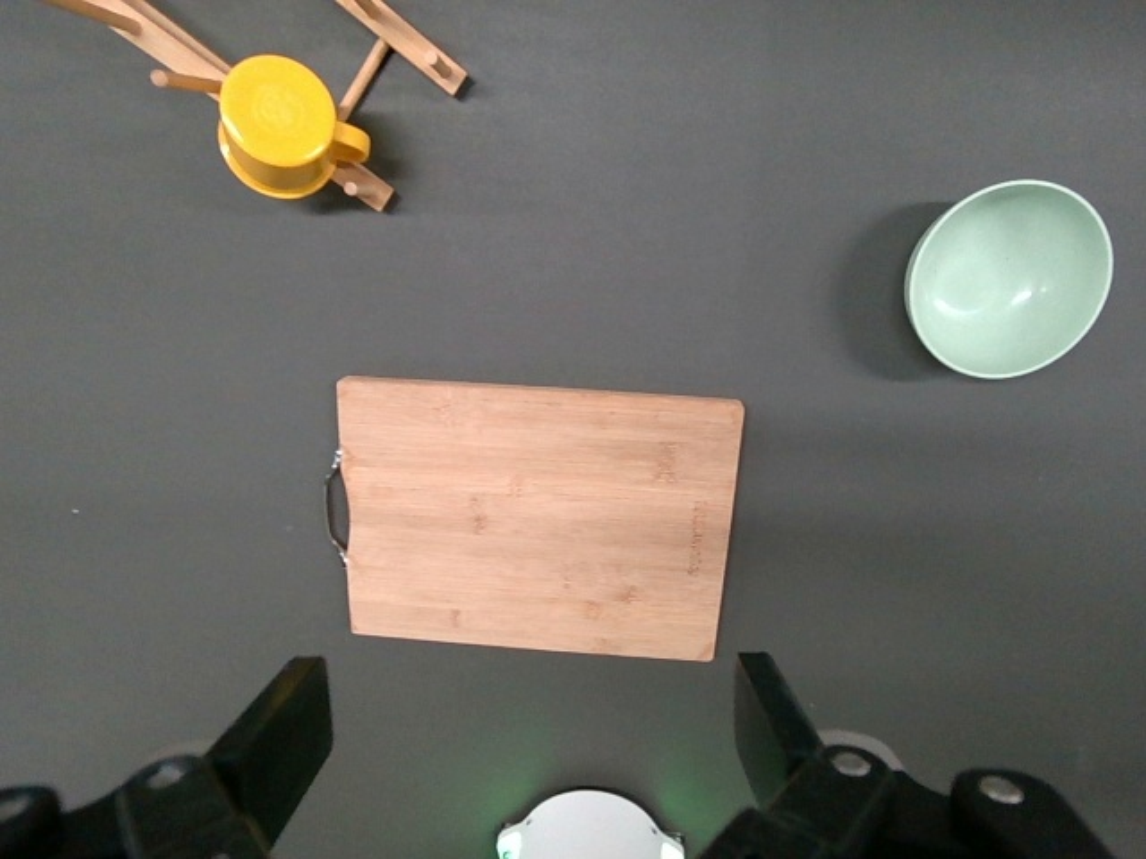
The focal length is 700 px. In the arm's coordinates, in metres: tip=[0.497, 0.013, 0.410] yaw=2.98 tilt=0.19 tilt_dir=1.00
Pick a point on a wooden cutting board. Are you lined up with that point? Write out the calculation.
Wooden cutting board: pixel (527, 518)
Spot straight below the gripper: (603, 381)
Offset right in the picture ≈ -0.065 m
Offset up in the picture ≈ -0.115 m
Picture right, in the arm's axes = (cos(yaw), sin(yaw)) = (cos(2.98), sin(2.98)) = (-0.987, 0.161)
Picture up, in the arm's axes = (-sin(yaw), cos(yaw)) = (-0.161, -0.987)
Move = offset right × picture right + offset up × picture up = -0.065 × (-0.987, 0.161) + (-0.115) × (-0.161, -0.987) = (0.083, 0.103) m
New position = tip + move = (0.497, 0.013) + (0.083, 0.103) = (0.580, 0.116) m
Length of the move = √(0.083² + 0.103²) = 0.132 m
Lined up (within 0.02 m)? 0.132 ≥ 0.02, so no
